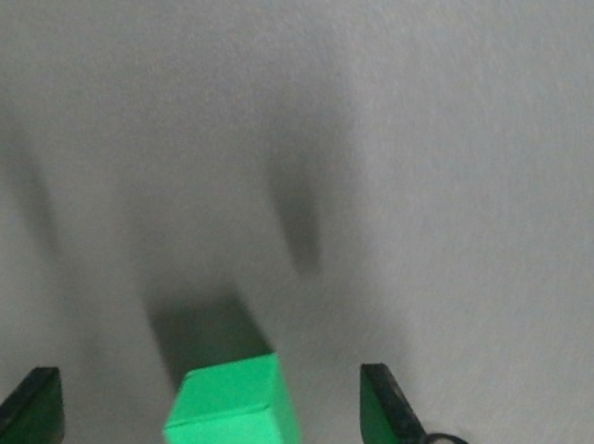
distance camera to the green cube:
162 mm
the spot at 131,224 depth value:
181 mm
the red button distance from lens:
no red button visible
